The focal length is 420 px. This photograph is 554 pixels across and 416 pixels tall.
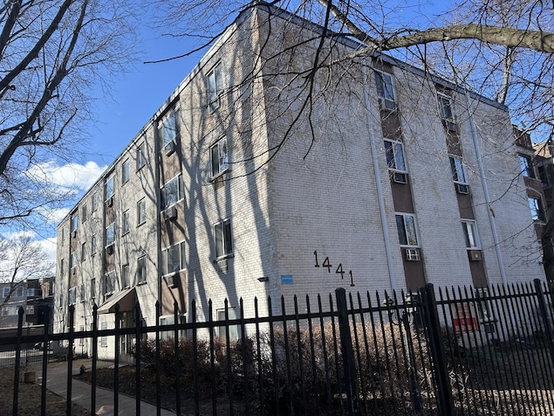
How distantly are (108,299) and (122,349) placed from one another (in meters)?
3.94

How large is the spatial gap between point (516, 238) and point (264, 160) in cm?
1352

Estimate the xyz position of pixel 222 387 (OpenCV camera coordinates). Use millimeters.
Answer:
(-1196, 3960, 9327)

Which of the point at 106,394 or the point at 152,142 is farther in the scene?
the point at 152,142

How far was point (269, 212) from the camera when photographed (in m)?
12.2

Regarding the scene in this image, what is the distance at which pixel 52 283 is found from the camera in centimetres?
6971

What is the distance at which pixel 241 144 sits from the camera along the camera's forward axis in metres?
13.4

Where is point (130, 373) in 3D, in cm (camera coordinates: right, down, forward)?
(-540, 609, 1556)

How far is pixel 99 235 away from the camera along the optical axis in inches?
1115

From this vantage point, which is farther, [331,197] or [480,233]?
[480,233]

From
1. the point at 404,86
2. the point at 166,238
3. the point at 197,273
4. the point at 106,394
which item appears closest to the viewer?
the point at 404,86

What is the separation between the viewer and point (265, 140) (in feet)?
41.6

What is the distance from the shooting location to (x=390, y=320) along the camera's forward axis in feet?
14.1

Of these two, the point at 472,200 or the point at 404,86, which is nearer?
the point at 404,86

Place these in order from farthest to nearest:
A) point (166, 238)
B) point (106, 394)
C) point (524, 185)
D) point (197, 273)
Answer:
point (524, 185) → point (166, 238) → point (197, 273) → point (106, 394)

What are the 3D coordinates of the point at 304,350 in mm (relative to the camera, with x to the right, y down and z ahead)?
(441, 2317, 6903)

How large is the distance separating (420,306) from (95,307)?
344 centimetres

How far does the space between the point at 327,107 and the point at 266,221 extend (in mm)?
5896

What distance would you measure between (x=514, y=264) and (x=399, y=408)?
14.7 meters

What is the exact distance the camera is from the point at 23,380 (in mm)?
17348

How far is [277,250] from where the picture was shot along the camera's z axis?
1182cm

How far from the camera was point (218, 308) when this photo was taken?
14029 millimetres

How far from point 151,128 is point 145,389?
13394mm
